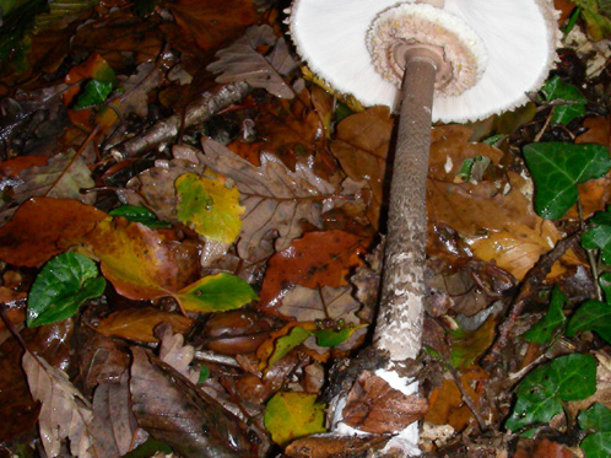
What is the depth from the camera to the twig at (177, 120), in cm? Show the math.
Edges: (114, 161), (245, 83)
Actual size across the view ≈ 9.5 cm
Apparent size = √((245 - 114)² + (161 - 83)²) = 152 px
Focal length ≈ 1080 px
Depth = focal length · actual size / apparent size = 1080 · 9.5 / 152 = 67.5 cm
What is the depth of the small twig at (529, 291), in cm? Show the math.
Edges: (575, 231), (483, 368)
Actual size across the view ≈ 8.6 cm
Apparent size = √((575 - 483)² + (368 - 231)²) = 165 px
Depth = focal length · actual size / apparent size = 1080 · 8.6 / 165 = 56.3 cm
